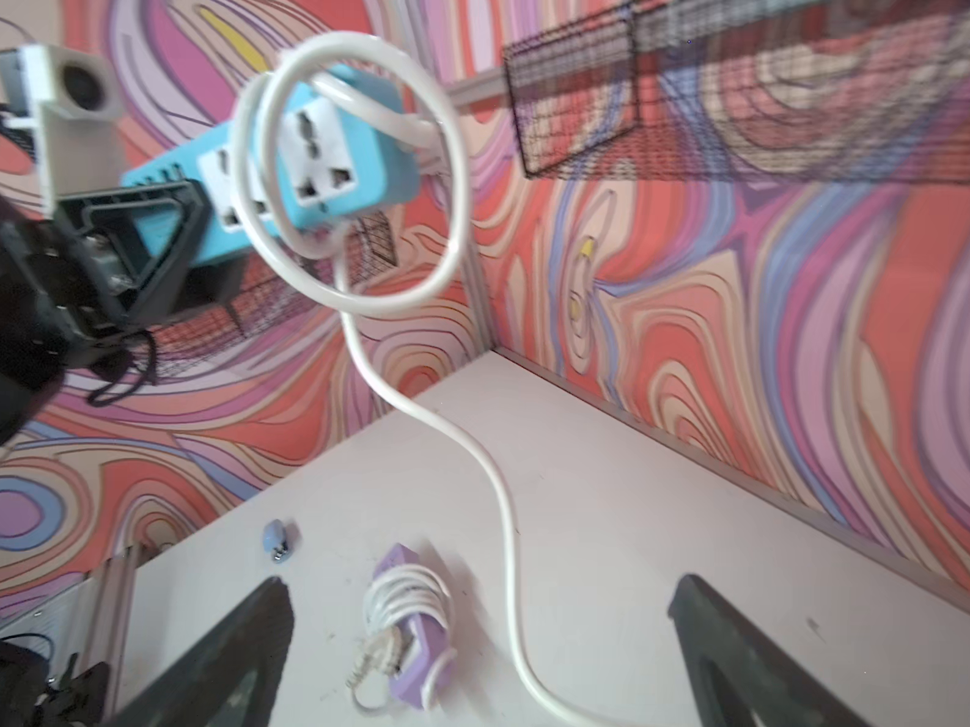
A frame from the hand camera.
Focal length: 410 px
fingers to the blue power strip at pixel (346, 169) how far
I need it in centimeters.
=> 16.3
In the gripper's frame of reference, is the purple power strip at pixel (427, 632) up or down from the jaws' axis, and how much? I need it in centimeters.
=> 28.6 down
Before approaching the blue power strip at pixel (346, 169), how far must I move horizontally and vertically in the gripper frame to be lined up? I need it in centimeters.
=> 5.9 left; 7.9 up
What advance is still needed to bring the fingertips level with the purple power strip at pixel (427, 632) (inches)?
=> 6.8
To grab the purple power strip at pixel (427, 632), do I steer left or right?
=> left
